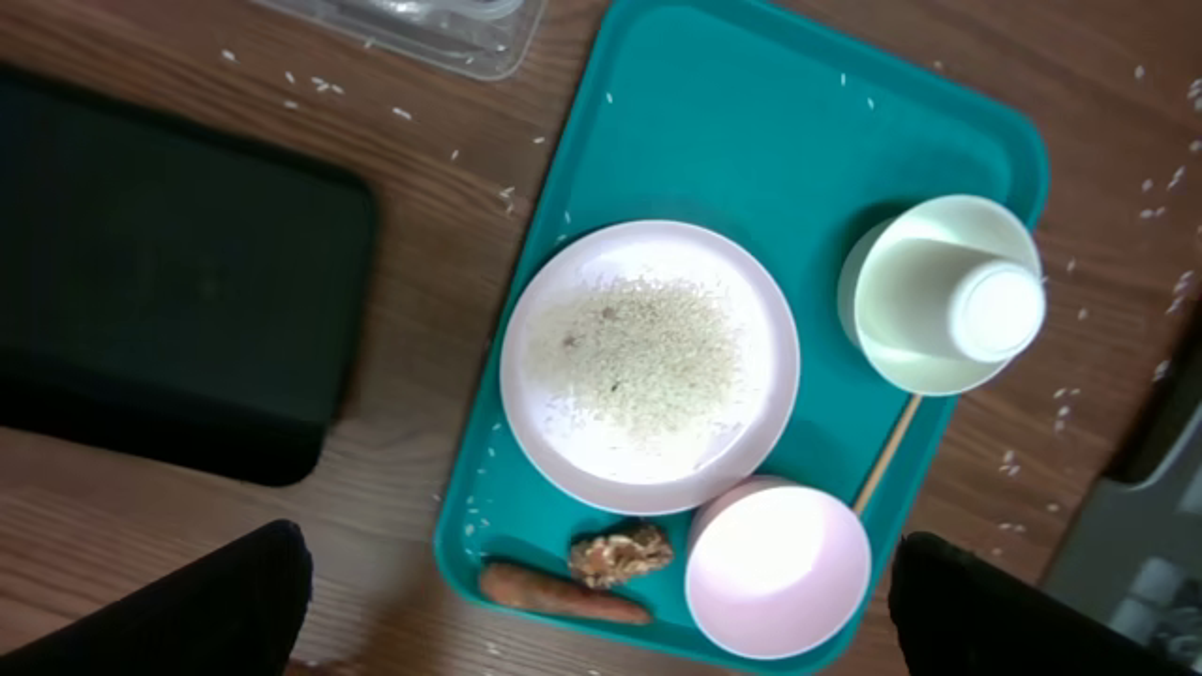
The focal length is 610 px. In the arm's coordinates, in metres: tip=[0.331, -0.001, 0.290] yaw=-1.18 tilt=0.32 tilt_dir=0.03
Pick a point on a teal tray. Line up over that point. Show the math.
Teal tray: at (757, 130)
Going straight down, the gripper lands at: (546, 322)
Offset right in the image: about 0.132 m
Offset up in the image: about 0.120 m
Image right, in the arm's axes = (cos(yaw), sin(yaw)) = (cos(-1.18), sin(-1.18)) = (0.381, -0.925)
Image up, in the arm's axes = (-sin(yaw), cos(yaw)) = (0.925, 0.381)
Move = offset right * image right + offset up * image up = 0.132 * (0.381, -0.925) + 0.120 * (0.925, 0.381) = (0.161, -0.076) m
Target = tip + move = (0.331, -0.001) + (0.161, -0.076) = (0.492, -0.077) m
Length of the move = sqrt(0.161^2 + (-0.076)^2) = 0.178 m
Lined up already (within 0.02 m)? 0.178 >= 0.02, so no
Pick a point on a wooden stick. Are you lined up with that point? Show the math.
Wooden stick: at (904, 429)
Going straight down, the gripper lands at: (546, 322)
Offset right in the image: about 0.246 m
Offset up in the image: about -0.075 m
Image right, in the arm's axes = (cos(yaw), sin(yaw)) = (cos(-1.18), sin(-1.18)) = (0.381, -0.925)
Image up, in the arm's axes = (-sin(yaw), cos(yaw)) = (0.925, 0.381)
Move = offset right * image right + offset up * image up = 0.246 * (0.381, -0.925) + (-0.075) * (0.925, 0.381) = (0.024, -0.256) m
Target = tip + move = (0.331, -0.001) + (0.024, -0.256) = (0.355, -0.257) m
Length of the move = sqrt(0.024^2 + (-0.256)^2) = 0.257 m
Lined up (within 0.02 m)? 0.257 >= 0.02, so no
